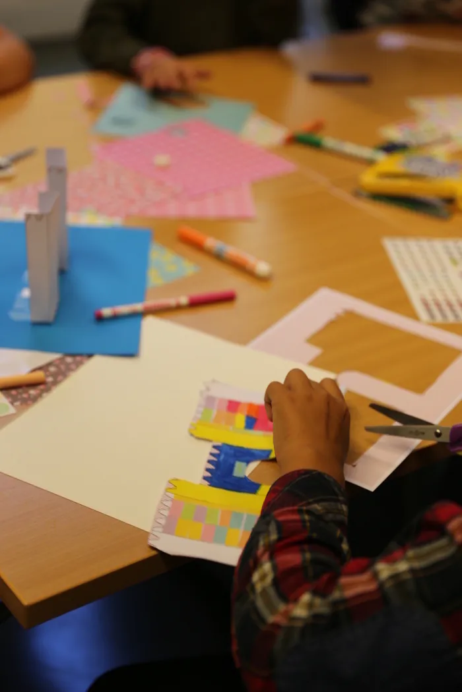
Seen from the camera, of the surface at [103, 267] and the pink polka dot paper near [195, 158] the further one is the pink polka dot paper near [195, 158].
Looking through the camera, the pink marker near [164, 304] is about 1.17 m away.
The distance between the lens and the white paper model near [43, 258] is 1.10 m.
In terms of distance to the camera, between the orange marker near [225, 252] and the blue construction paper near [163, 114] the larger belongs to the blue construction paper.
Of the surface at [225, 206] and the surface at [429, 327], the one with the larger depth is the surface at [225, 206].
